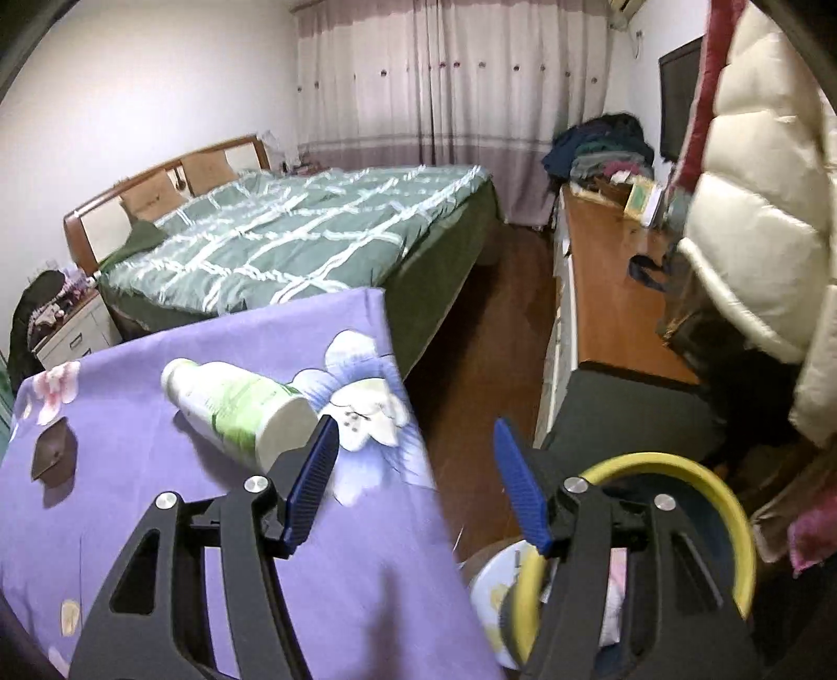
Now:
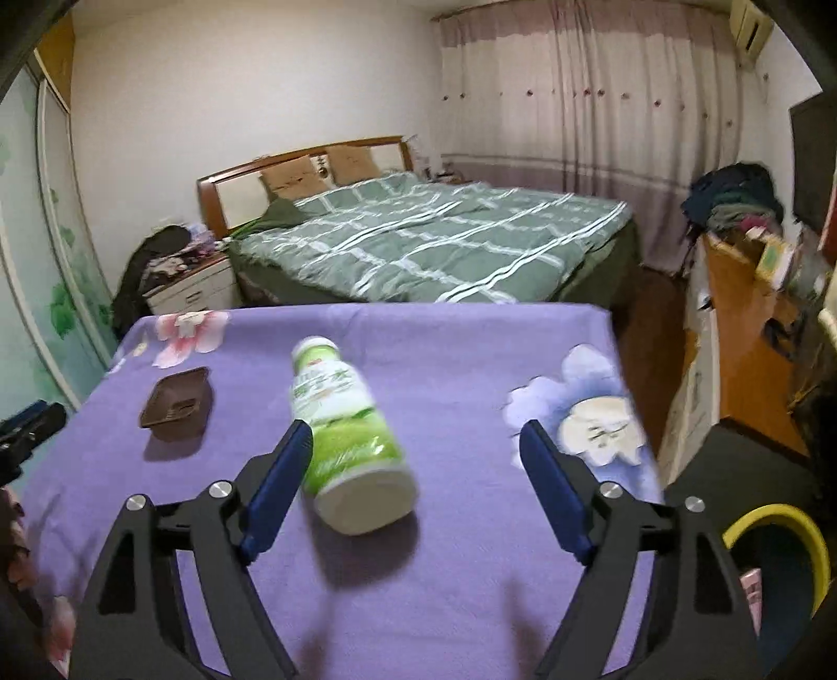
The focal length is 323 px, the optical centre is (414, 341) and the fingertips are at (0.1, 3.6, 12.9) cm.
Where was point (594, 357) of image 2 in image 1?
[357, 341]
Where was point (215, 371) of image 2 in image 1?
[73, 418]
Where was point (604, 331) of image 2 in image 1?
[370, 311]
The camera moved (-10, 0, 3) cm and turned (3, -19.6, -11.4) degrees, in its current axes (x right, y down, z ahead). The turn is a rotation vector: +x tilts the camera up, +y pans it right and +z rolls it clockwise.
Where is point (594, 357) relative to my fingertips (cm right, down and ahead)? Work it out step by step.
Match in image 1: (357, 341)
Lens distortion: too large to triangulate
Depth by eye ~ 23.0 cm
Right of the camera ~ 14.4 cm
Down from the camera ~ 1.3 cm
From the fingertips = (right, down, depth) - fingertips = (14.4, 1.3, 23.0) - (0.1, 3.6, 12.9) = (14.3, -2.3, 10.1) cm
Would the fingertips close on that exact spot? no
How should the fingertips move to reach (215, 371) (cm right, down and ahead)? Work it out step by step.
Match in image 1: (73, 418)
Lens distortion: too large to triangulate
Depth by eye ~ 28.8 cm
Right of the camera ~ -20.7 cm
Down from the camera ~ 3.0 cm
From the fingertips = (right, down, depth) - fingertips = (-20.7, 3.0, 28.8) - (0.1, 3.6, 12.9) = (-20.8, -0.6, 15.9) cm
Would the fingertips close on that exact spot? no
